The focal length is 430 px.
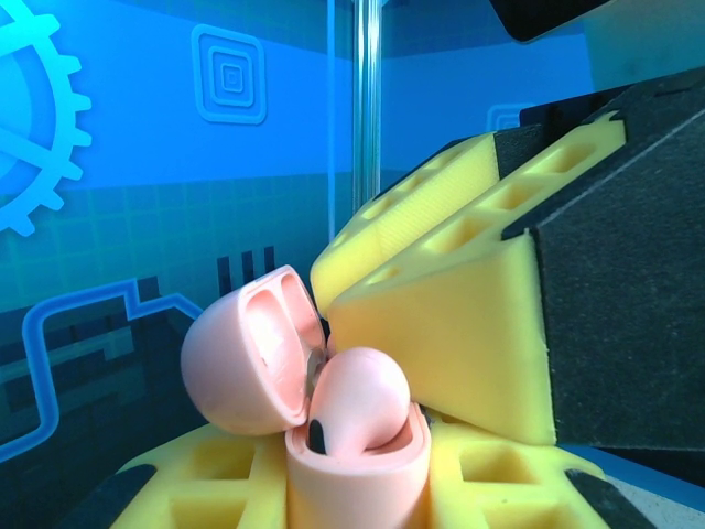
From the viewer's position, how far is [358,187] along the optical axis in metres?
0.803

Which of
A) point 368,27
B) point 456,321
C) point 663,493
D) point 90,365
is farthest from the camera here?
point 368,27

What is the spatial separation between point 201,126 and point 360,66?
333mm

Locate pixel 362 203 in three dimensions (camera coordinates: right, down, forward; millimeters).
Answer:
(20, -114, 808)

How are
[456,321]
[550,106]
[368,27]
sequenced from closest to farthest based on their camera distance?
[456,321] < [550,106] < [368,27]

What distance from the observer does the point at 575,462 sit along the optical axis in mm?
63

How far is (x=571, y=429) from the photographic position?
0.213ft

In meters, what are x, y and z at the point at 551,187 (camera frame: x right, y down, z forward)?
(0.032, -0.012, 0.069)

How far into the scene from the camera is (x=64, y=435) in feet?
1.535

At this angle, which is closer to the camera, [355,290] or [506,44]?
[355,290]

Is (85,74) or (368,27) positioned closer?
(85,74)

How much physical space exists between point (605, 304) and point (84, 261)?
51.5 cm

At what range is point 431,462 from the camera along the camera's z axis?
0.063 m

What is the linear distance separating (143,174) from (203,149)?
0.287 feet

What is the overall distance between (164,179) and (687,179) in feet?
1.777

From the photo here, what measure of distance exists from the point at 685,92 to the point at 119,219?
0.521 metres

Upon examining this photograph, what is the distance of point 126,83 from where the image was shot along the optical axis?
18.36 inches

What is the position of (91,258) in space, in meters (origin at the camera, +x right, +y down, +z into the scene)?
(-0.285, -0.006, 0.465)

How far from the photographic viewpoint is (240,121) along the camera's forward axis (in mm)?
591

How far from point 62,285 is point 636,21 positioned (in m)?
0.513

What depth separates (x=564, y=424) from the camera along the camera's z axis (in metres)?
0.065

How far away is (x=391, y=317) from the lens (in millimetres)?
73

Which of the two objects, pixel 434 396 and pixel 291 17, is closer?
pixel 434 396
